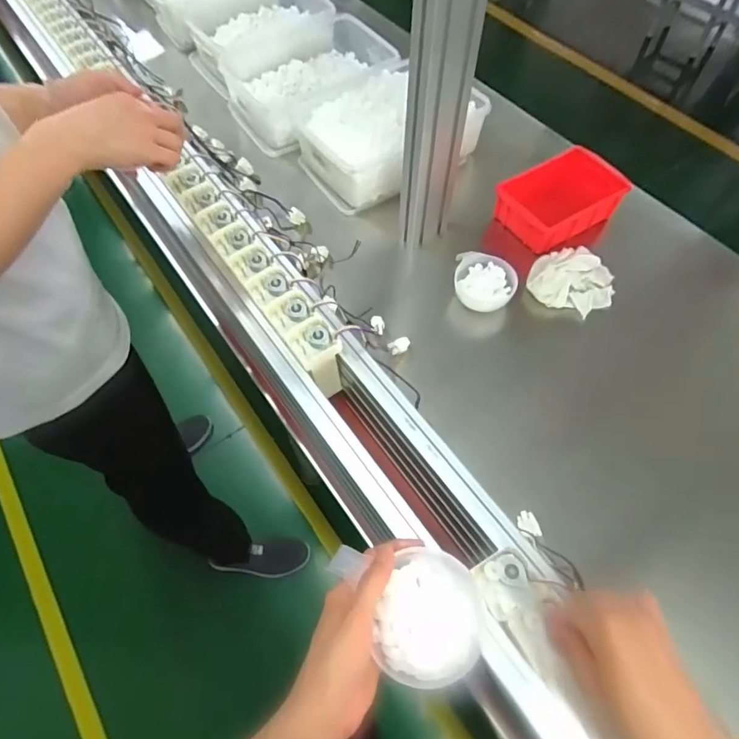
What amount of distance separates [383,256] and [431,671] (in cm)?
73.4

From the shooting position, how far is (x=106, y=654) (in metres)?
1.144

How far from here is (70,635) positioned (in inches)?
45.46

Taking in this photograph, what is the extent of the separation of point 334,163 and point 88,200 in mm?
1632

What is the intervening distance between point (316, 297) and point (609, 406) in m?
1.283

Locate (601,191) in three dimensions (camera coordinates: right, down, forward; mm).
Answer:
(391, -298, 835)

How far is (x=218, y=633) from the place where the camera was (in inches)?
48.26

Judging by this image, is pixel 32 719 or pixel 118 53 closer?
pixel 118 53

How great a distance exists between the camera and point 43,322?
0.590 meters

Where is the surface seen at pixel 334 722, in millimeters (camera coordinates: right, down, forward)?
(-23, 234, 309)

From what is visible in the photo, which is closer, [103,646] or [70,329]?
[70,329]

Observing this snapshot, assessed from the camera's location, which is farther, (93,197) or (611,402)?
(93,197)

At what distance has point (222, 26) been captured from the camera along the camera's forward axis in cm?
116.5

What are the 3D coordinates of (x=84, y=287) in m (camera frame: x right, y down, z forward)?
(-0.391, -0.111, 0.664)

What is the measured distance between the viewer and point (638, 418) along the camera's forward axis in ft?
4.854

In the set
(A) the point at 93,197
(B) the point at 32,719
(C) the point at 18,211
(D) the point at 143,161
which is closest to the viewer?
(C) the point at 18,211

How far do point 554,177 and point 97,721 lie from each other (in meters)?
1.490

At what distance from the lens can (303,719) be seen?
11.88 inches

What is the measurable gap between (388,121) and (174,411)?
1.287 metres

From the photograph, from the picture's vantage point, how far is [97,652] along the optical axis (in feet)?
3.753

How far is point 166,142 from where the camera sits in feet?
1.878

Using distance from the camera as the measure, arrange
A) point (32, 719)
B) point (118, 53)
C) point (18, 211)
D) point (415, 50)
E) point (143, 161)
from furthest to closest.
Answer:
point (32, 719) → point (118, 53) → point (415, 50) → point (143, 161) → point (18, 211)

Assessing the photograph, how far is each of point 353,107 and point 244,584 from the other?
117.0cm
